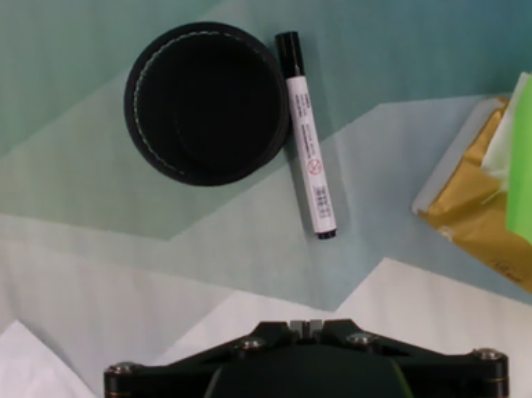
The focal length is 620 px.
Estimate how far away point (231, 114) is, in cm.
43.2
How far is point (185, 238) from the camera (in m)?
0.439
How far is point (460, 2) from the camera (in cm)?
43.3
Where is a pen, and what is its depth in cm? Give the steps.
Pixel: (285, 39)
Edges: (285, 32), (327, 238)
Size in the image = sqrt((327 - 285)^2 + (238 - 32)^2) = 210 px
Physical size ≈ 14.2 cm
Distance from the camera = focal length * physical size / size in the image = 620 * 14.2 / 210 = 41.9 cm
